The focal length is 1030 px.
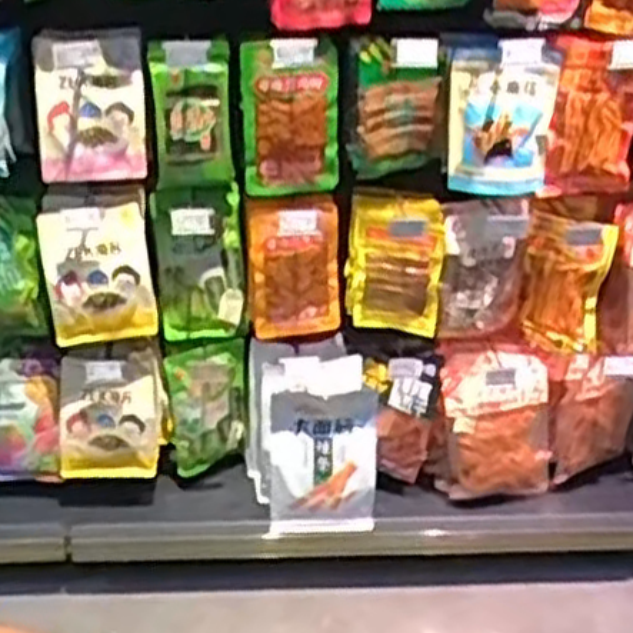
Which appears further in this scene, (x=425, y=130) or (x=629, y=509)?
(x=629, y=509)

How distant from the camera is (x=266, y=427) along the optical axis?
2.08 m

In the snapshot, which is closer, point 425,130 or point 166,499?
point 425,130

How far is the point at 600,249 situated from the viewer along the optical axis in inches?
79.95

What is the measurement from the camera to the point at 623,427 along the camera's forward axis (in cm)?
226.4

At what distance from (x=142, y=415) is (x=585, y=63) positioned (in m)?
1.10

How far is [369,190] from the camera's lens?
2.03m

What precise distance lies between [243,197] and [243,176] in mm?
48

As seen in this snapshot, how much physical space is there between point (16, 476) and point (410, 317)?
886mm

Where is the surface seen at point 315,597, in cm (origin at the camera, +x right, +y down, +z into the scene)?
(-0.3, 57.9, 211.5)

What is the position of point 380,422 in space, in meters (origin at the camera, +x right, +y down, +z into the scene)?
(0.133, 0.218, 2.130)

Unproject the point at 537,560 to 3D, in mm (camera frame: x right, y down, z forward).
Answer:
(473, 522, 2208)

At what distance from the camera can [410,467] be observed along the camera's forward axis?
2.19 meters

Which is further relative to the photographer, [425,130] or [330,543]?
[330,543]

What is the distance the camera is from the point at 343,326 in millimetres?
2105

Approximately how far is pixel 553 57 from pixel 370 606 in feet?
3.70

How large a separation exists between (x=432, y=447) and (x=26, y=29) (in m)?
1.15

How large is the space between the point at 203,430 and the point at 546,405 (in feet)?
2.38

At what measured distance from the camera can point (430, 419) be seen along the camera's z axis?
7.057 feet

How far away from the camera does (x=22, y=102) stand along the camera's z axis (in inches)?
72.23

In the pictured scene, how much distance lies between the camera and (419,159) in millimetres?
1943
